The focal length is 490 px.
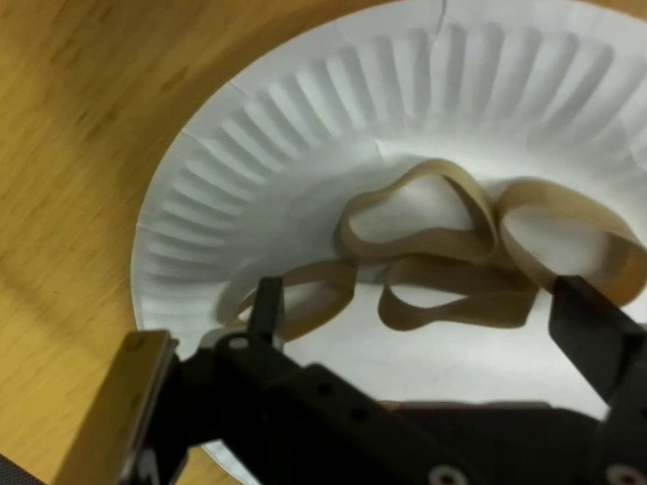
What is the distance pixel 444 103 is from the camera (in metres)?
0.143

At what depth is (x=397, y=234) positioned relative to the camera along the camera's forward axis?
6.59 inches

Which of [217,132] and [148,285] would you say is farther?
[148,285]

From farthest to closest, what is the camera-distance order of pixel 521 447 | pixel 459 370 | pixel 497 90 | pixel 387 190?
pixel 459 370 → pixel 387 190 → pixel 497 90 → pixel 521 447

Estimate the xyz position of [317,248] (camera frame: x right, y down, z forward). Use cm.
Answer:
(-0.2, 0.2, 17.6)

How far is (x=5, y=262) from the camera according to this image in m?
0.209

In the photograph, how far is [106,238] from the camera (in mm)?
194

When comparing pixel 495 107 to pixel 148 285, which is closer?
pixel 495 107

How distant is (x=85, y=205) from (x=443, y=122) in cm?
13.4

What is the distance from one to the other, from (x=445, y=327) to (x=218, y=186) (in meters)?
0.096

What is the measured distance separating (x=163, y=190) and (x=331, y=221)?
0.195ft

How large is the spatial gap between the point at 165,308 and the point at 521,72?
0.153 m

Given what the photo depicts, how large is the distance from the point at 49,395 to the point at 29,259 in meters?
0.079

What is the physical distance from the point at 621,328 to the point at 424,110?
0.256 feet

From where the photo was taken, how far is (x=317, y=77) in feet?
0.473

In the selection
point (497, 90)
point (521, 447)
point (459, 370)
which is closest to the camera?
point (521, 447)

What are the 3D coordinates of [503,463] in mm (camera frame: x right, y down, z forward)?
(29, 35, 78)

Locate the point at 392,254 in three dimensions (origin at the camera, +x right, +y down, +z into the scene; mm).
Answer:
(24, 4, 169)

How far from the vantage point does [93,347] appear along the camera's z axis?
0.224 meters

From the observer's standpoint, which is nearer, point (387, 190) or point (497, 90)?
point (497, 90)

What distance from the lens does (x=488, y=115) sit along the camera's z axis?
14.2 centimetres

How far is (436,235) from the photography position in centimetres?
16.4

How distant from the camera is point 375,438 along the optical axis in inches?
3.00
